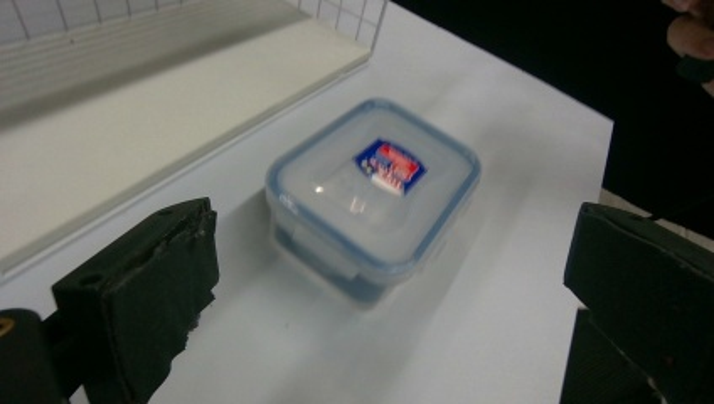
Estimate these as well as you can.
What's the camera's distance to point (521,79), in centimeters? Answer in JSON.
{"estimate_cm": 45.5}

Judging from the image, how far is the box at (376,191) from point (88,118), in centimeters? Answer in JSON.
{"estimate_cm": 18.6}

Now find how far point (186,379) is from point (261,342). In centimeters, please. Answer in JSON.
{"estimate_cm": 3.6}

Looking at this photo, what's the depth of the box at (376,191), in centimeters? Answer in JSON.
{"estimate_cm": 19.7}

